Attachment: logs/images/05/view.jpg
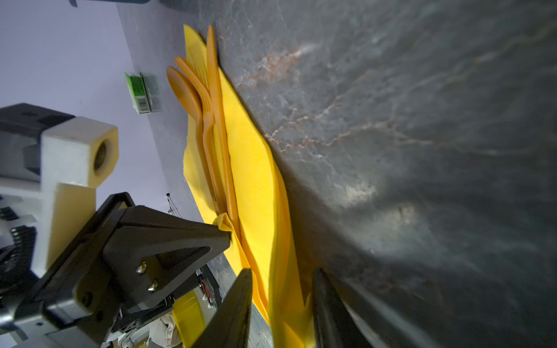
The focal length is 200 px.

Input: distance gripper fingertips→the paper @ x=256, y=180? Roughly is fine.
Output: 0.05 m
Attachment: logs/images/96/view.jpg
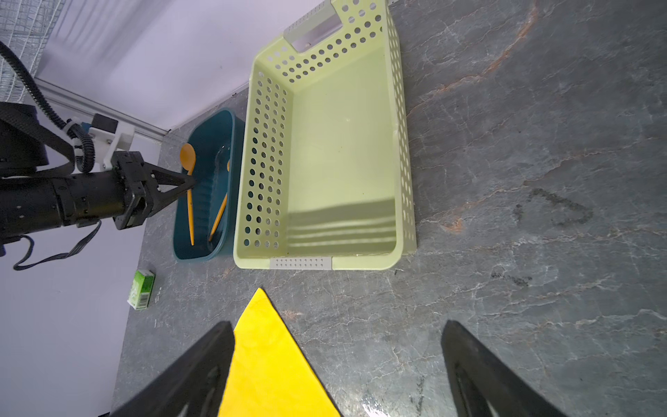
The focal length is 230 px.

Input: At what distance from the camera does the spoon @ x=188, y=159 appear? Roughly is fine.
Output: 0.42 m
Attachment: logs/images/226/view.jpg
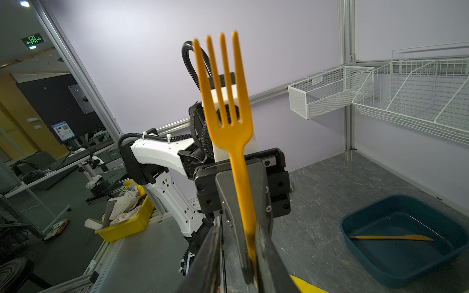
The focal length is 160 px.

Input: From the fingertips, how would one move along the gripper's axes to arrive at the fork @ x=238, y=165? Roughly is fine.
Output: 0.00 m to the right, 0.04 m up, 0.01 m forward
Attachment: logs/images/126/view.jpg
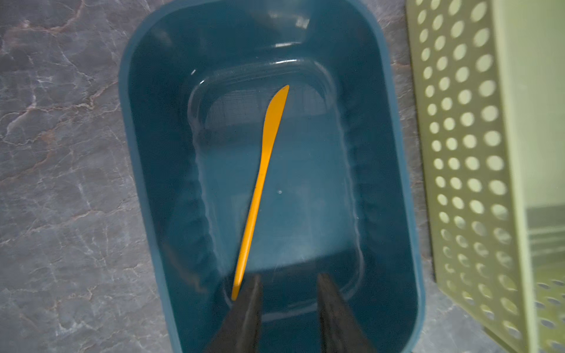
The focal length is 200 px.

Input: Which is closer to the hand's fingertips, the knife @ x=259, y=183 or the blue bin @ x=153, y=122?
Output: the knife
